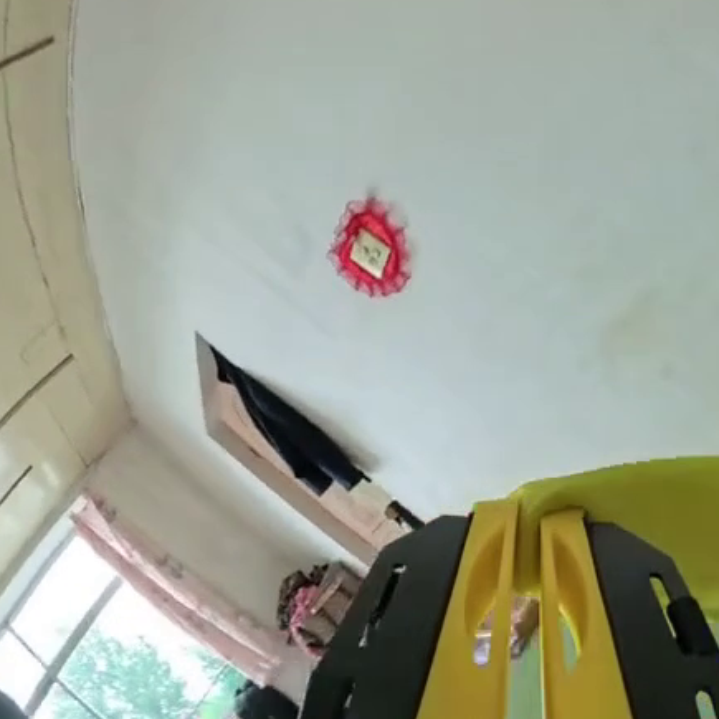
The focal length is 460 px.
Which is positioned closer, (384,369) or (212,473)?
(384,369)

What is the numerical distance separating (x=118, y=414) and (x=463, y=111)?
449.9cm

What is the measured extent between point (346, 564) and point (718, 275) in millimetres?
3764

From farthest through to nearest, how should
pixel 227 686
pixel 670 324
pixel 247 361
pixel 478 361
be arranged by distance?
pixel 227 686, pixel 247 361, pixel 478 361, pixel 670 324

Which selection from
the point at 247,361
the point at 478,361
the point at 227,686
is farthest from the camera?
the point at 227,686

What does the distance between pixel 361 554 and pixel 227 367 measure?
1888 mm

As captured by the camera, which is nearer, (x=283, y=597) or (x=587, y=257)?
(x=587, y=257)

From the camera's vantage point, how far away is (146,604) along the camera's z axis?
4.17 m

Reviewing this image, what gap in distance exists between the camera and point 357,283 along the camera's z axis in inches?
66.15

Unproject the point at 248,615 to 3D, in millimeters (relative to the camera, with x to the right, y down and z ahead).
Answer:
(-1217, 2347, 4107)

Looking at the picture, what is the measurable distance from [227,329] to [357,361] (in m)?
0.88

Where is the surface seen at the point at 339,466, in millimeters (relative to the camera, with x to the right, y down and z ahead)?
(-113, 548, 2434)

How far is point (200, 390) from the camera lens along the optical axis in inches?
128.50

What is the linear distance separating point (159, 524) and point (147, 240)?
10.172 ft

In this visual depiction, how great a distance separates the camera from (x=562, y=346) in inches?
49.45

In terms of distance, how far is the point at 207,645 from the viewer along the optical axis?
3898 mm

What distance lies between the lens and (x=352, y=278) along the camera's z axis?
1.69m

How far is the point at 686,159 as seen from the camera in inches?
30.92

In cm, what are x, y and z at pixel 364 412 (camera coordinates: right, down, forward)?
(2.1, 23.4, 213.3)

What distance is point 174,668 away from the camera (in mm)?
3855

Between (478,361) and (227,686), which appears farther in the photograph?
(227,686)

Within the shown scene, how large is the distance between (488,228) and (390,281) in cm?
42.7

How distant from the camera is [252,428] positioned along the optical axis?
11.814 ft
